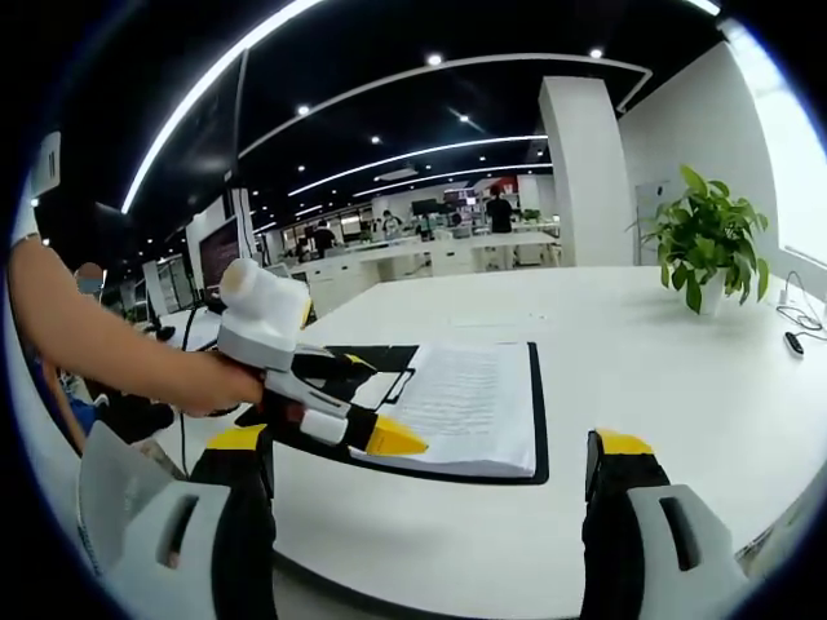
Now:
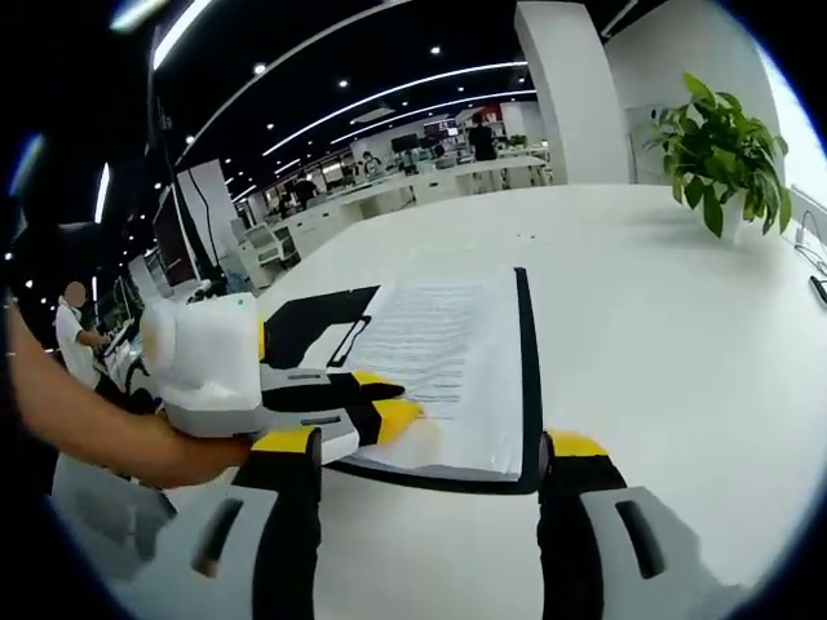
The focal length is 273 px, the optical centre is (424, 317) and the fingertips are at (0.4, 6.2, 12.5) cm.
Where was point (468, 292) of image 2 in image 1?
[491, 358]
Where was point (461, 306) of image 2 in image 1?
[487, 367]
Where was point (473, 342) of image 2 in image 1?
[498, 393]
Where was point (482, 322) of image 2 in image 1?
[503, 379]
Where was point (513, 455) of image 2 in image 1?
[529, 460]
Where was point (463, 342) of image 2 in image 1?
[490, 393]
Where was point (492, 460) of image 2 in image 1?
[515, 459]
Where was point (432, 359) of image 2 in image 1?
[467, 403]
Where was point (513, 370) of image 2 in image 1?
[527, 412]
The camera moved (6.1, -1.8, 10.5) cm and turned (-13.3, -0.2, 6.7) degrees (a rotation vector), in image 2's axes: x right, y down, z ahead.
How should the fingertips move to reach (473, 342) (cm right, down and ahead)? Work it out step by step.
Match in image 1: (498, 393)
Lens distortion: too large to triangulate
Depth ≈ 26.3 cm
Right of the camera = (x − centre x) × depth / focal length = (473 − 424) × 26.3 / 273 = 4.7 cm
Down from the camera = (y − centre y) × depth / focal length = (342 − 317) × 26.3 / 273 = 2.4 cm
From the fingertips = (right, down, depth) − fingertips = (4.7, 2.4, 26.3) − (0.4, 6.2, 12.5) = (4.3, -3.8, 13.8) cm
Between the fingers? no
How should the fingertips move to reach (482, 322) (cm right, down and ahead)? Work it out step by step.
Match in image 1: (503, 379)
Lens distortion: too large to triangulate
Depth ≈ 28.8 cm
Right of the camera = (x − centre x) × depth / focal length = (482 − 424) × 28.8 / 273 = 6.1 cm
Down from the camera = (y − centre y) × depth / focal length = (322 − 317) × 28.8 / 273 = 0.5 cm
From the fingertips = (right, down, depth) − fingertips = (6.1, 0.5, 28.8) − (0.4, 6.2, 12.5) = (5.7, -5.7, 16.3) cm
Between the fingers? no
